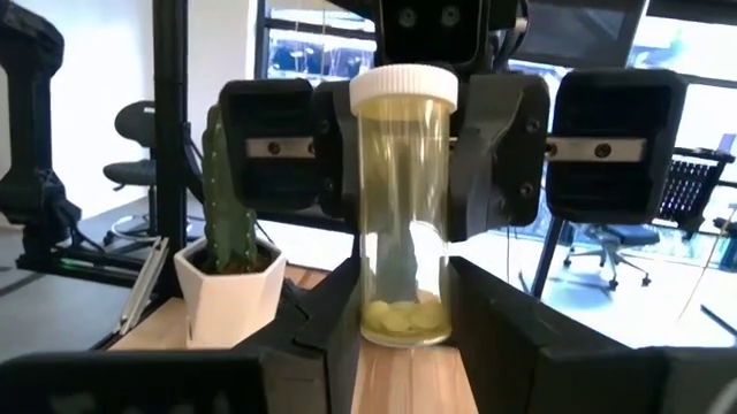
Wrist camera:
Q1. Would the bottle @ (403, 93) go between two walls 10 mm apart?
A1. No

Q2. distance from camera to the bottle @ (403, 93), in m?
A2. Around 0.090 m

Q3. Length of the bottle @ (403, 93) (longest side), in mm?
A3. Around 68 mm

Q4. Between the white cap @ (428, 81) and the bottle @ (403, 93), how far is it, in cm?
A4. Around 0.7 cm

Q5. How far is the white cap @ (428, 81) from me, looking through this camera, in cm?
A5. Around 9.1 cm

